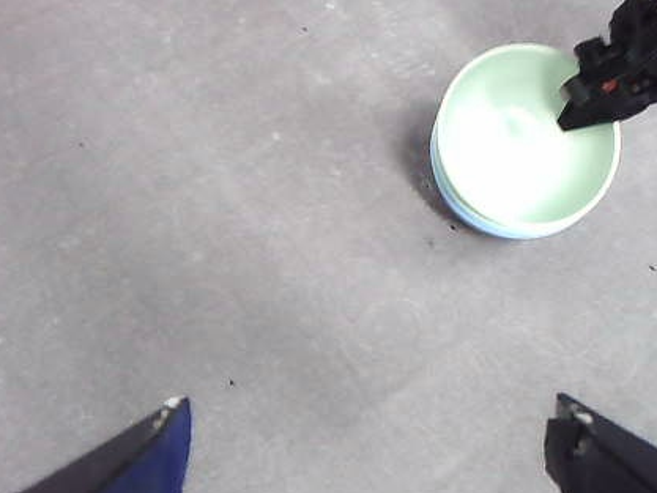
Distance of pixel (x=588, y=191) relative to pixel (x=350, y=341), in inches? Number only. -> 8.6
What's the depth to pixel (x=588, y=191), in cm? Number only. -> 54.7
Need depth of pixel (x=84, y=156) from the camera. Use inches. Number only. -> 23.9
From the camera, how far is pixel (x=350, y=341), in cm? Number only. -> 53.5
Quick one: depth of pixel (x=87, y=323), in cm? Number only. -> 53.5
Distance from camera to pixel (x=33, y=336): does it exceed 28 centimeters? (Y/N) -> Y
